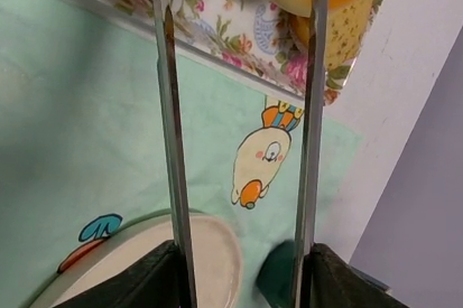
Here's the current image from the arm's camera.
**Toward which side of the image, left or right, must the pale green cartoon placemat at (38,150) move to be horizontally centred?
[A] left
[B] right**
[B]

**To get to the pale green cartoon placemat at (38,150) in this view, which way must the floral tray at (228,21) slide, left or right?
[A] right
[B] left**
[B]

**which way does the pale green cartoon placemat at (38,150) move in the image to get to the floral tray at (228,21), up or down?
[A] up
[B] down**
[A]

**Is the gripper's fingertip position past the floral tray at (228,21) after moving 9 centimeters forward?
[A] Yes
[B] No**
[B]

